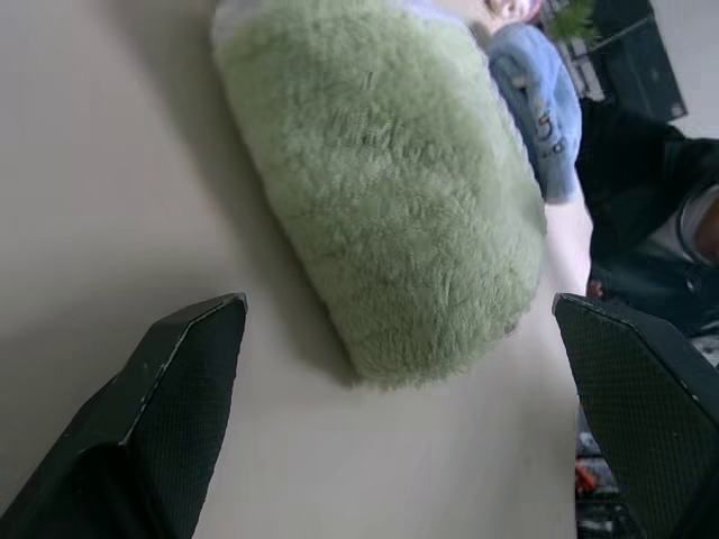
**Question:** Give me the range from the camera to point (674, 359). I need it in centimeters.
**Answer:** About 7 centimeters.

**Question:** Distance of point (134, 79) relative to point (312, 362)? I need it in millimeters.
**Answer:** About 77 millimeters.

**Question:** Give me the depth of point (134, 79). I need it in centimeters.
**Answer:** About 10 centimeters.

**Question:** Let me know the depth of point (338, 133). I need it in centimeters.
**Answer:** About 10 centimeters.

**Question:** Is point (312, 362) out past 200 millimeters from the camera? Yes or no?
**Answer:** No.

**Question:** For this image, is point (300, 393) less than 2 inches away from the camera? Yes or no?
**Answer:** No.

